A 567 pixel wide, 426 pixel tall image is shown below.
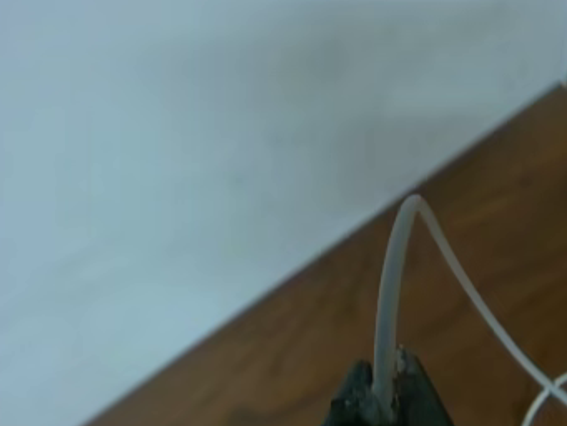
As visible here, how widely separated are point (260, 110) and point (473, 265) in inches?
8.05

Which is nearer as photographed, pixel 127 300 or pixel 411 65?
pixel 411 65

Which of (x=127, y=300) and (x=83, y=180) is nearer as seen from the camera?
(x=83, y=180)

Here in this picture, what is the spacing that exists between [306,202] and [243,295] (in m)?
0.098

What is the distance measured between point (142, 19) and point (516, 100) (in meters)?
0.325

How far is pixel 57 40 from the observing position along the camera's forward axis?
0.843ft

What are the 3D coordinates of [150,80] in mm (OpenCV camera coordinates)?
(-66, -68, 290)

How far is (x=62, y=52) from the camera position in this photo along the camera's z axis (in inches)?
10.30

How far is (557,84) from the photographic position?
17.99 inches

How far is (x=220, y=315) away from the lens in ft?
1.487

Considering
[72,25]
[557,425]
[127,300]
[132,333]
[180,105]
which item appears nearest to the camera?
[72,25]

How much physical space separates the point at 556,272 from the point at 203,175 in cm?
26.2

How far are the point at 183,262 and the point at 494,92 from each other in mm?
279

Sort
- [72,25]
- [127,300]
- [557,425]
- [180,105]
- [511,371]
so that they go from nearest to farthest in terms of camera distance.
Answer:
[72,25] < [180,105] < [557,425] < [511,371] < [127,300]

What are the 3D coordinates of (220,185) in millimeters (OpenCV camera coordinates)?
(-39, -18, 359)

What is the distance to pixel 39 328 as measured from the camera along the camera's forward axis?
0.370m

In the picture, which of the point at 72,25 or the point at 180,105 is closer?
the point at 72,25

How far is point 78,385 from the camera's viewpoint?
0.427m

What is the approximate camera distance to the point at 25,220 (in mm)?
312

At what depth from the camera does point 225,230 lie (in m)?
0.390

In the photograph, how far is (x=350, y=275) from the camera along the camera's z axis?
0.441m

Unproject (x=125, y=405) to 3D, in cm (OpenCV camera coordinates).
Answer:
(-12.4, 15.5, 45.7)

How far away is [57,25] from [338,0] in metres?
0.144
